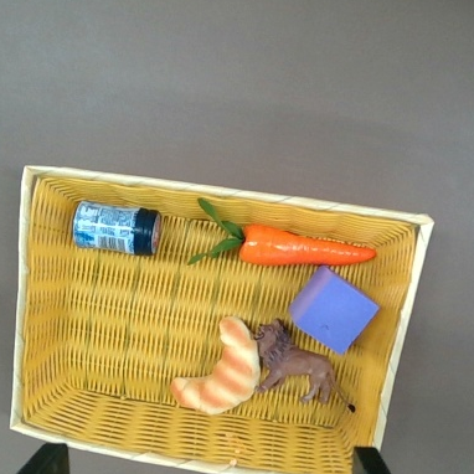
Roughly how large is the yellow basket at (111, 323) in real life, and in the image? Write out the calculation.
True span ≈ 38.1 cm
Edges: (18, 303), (398, 354)
Span in the image = √((398 − 18)² + (354 − 303)²) = 383 px
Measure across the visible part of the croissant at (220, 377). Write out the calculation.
True span ≈ 10.0 cm
Edges: (195, 409), (251, 339)
Span in the image = √((251 − 195)² + (409 − 339)²) = 90 px
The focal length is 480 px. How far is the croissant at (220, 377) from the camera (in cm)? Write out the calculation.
Depth = focal length × true span ÷ span in the image = 480 × 10.0 ÷ 90 = 53.3 cm
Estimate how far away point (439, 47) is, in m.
0.48
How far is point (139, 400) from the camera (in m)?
0.56
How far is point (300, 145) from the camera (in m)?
0.50
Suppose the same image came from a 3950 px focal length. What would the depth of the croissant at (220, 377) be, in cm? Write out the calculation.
Depth = focal length × true span ÷ span in the image = 3950 × 10.0 ÷ 90 = 438.9 cm
